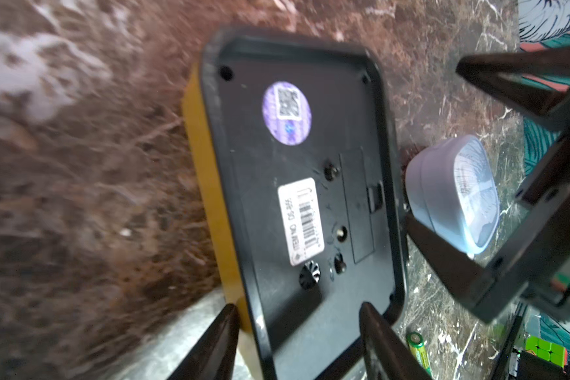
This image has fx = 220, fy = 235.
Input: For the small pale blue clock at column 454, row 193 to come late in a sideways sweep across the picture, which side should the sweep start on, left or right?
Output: left
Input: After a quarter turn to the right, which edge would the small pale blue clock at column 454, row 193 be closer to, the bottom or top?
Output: bottom
